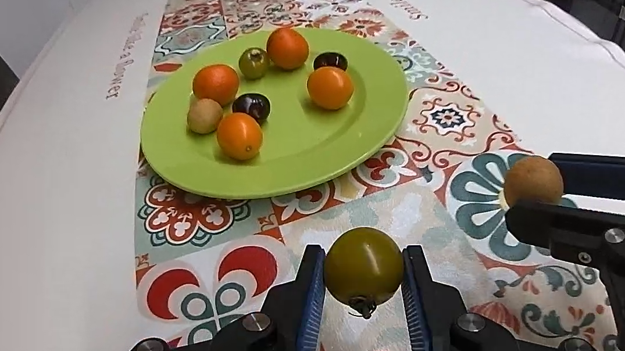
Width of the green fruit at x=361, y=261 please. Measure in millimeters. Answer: 25 mm
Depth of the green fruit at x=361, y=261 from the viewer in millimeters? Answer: 108 mm
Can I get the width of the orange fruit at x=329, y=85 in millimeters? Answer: 35 mm
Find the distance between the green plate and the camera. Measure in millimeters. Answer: 249 mm
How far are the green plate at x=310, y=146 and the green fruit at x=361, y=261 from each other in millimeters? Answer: 153 mm
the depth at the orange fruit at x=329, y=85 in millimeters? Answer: 262 mm
